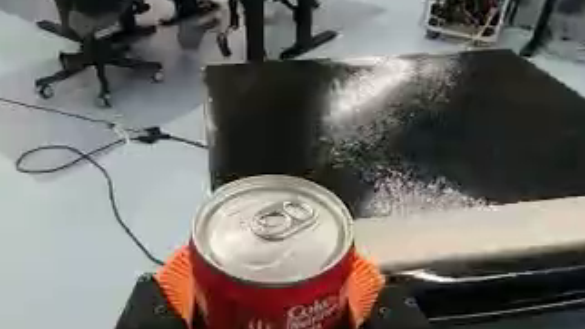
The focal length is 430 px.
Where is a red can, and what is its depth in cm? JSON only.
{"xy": [273, 255], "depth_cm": 14.5}
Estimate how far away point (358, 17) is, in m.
3.240
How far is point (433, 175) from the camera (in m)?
0.417
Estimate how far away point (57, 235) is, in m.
1.416
